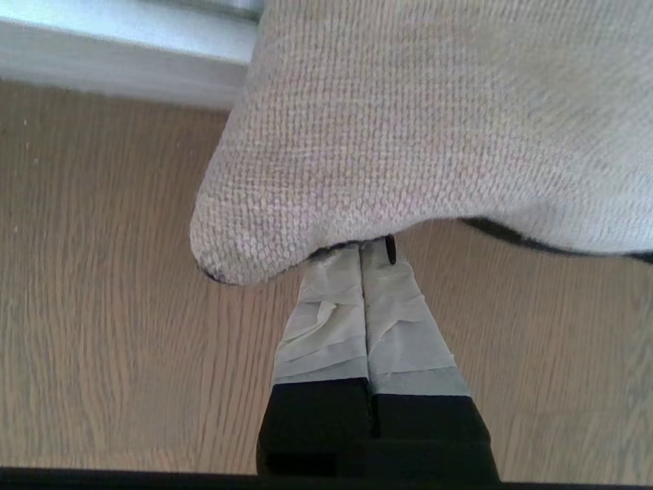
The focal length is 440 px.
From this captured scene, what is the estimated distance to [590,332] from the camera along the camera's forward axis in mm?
434

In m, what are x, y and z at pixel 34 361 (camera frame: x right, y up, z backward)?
(-0.188, -0.075, -0.275)

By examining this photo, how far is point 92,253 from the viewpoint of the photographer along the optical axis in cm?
27.4

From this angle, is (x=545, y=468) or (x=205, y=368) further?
(x=545, y=468)

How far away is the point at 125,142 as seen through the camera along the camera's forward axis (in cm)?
27.5

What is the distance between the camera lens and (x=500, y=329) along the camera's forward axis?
397 millimetres

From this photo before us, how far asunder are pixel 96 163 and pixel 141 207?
0.121ft

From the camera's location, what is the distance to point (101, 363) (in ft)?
0.945

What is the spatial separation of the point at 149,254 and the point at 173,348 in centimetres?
6.8

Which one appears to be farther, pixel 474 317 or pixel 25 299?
pixel 474 317

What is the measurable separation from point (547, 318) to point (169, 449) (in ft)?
1.126

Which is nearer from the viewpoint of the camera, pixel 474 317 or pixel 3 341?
pixel 3 341

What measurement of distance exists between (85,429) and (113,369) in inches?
1.98

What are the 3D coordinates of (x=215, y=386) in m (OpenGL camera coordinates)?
(-0.080, -0.102, -0.315)

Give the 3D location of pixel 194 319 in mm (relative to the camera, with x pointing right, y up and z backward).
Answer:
(-91, -51, -301)

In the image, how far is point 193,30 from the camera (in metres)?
0.220

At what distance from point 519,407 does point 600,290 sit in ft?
0.449

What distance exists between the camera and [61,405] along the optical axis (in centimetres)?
28.9

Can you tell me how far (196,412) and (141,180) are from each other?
169 millimetres

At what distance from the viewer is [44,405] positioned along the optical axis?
285mm

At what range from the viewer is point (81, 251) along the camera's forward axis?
0.272 metres
